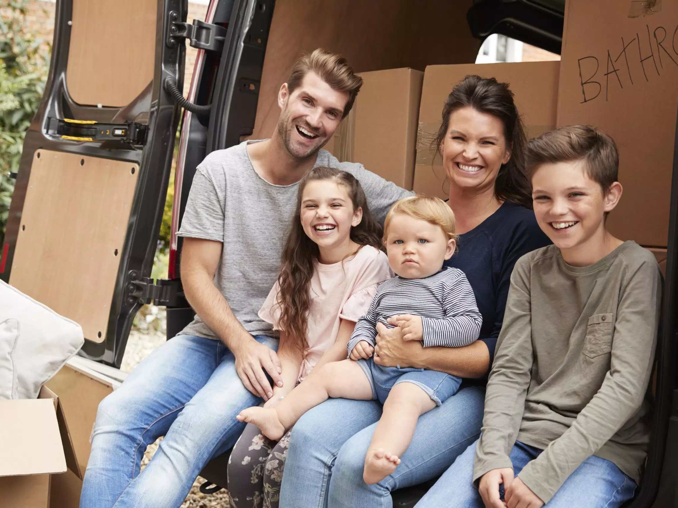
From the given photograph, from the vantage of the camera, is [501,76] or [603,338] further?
[501,76]

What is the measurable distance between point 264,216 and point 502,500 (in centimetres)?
120

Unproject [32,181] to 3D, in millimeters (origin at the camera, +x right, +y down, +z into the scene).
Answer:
(-1304, -307, 2894)

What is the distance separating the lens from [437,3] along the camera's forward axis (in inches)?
139

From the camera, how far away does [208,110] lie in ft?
8.21

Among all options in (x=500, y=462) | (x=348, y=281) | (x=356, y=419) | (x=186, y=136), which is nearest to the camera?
(x=500, y=462)

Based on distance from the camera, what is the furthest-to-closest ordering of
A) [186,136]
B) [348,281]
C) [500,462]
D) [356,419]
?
1. [186,136]
2. [348,281]
3. [356,419]
4. [500,462]

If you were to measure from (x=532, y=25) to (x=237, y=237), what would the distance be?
7.46ft

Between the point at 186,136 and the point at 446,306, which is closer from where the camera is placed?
the point at 446,306

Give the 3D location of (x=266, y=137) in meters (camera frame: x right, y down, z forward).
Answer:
(-0.30, -0.47, 2.77)

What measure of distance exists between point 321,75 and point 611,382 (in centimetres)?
135

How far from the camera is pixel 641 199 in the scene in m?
2.04

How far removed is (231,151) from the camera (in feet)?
7.60

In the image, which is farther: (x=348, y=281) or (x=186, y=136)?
(x=186, y=136)

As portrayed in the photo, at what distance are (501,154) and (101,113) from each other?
1.62m

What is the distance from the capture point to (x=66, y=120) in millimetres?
2845

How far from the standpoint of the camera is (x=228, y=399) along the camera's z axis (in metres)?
1.92

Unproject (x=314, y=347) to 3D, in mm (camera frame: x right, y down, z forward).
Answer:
(-75, 285, 2060)

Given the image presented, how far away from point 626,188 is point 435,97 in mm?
808

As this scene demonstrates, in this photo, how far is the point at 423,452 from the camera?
63.1 inches

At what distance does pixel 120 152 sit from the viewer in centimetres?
258

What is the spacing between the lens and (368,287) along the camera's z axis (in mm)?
2030

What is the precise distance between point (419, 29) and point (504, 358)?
2363 mm
